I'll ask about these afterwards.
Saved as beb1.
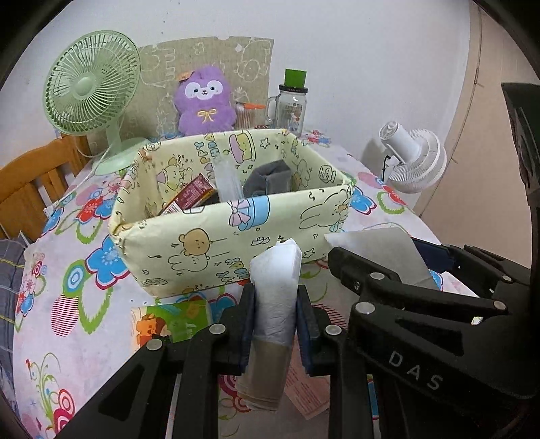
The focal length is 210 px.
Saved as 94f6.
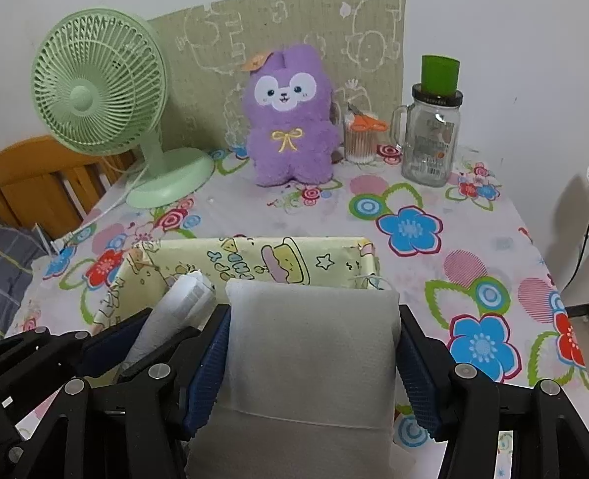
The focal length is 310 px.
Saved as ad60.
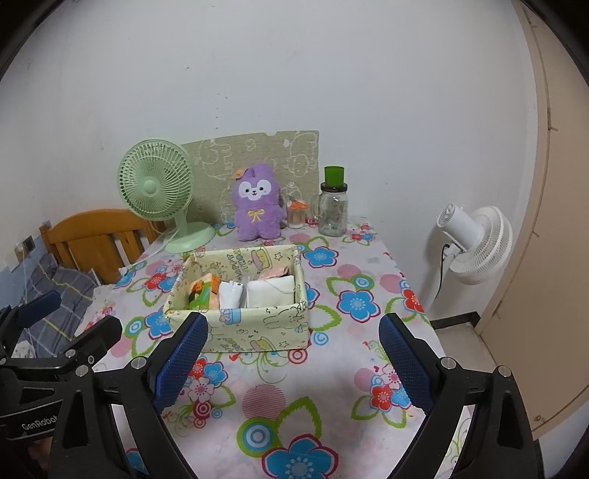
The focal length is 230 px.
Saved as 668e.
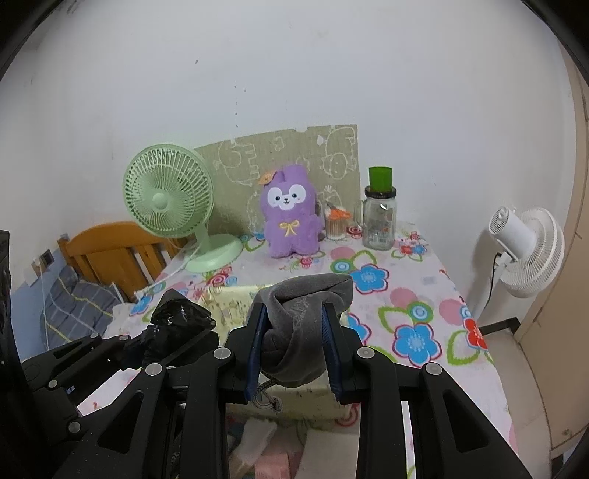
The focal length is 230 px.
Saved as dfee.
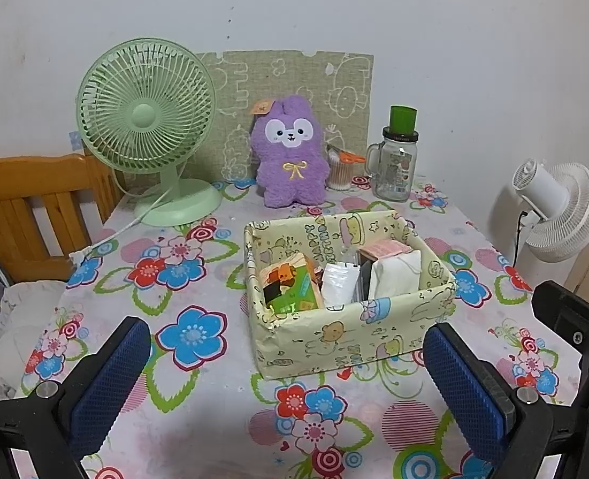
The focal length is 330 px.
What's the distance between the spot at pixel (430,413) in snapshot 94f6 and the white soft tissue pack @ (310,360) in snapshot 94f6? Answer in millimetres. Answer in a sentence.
The Euclidean distance from the spot at pixel (430,413) in snapshot 94f6 to the white soft tissue pack @ (310,360) in snapshot 94f6 measures 42 mm.
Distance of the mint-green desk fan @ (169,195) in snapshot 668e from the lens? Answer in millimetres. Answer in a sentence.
Seen from the camera, the mint-green desk fan @ (169,195) in snapshot 668e lies at a depth of 387 mm.
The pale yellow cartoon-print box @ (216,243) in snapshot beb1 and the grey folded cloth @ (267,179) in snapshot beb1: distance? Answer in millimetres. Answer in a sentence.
The real-world distance between the pale yellow cartoon-print box @ (216,243) in snapshot beb1 and the grey folded cloth @ (267,179) in snapshot beb1 is approximately 100 mm.
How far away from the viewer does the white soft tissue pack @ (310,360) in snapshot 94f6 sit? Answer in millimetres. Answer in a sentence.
From the lens, the white soft tissue pack @ (310,360) in snapshot 94f6 is about 94 mm away.
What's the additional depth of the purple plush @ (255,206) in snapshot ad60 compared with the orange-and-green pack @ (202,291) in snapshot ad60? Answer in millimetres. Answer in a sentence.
The purple plush @ (255,206) in snapshot ad60 is farther from the camera than the orange-and-green pack @ (202,291) in snapshot ad60 by 270 mm.
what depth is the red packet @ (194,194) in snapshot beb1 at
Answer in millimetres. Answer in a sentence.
The depth of the red packet @ (194,194) in snapshot beb1 is 189 mm.
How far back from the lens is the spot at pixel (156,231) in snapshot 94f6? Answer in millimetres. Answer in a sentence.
The distance between the lens and the spot at pixel (156,231) in snapshot 94f6 is 407 mm.
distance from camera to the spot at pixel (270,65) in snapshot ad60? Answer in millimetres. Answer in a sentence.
The distance between the lens and the spot at pixel (270,65) in snapshot ad60 is 485 mm.
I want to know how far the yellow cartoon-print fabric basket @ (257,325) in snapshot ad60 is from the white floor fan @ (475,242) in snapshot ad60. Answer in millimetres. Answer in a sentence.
The distance of the yellow cartoon-print fabric basket @ (257,325) in snapshot ad60 from the white floor fan @ (475,242) in snapshot ad60 is about 698 mm.
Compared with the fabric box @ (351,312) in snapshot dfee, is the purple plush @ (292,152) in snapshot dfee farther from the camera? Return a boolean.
True
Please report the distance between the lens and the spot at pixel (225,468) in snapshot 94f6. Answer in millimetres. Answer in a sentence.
Along the camera's viewing axis, the spot at pixel (225,468) in snapshot 94f6 is 78 mm out.
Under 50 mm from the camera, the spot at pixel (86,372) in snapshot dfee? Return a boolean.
False
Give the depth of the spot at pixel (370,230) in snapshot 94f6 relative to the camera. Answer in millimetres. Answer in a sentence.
The distance from the camera to the spot at pixel (370,230) in snapshot 94f6 is 362 mm.
